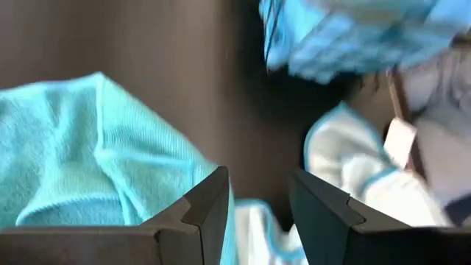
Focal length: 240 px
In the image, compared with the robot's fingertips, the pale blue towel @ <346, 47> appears higher.
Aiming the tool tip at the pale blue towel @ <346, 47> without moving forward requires 83 mm to the right and 56 mm up.
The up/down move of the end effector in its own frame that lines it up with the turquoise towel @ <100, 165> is 30 mm down.
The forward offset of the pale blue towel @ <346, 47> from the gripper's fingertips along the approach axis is 121 mm.
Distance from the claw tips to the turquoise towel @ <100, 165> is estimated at 140 mm.
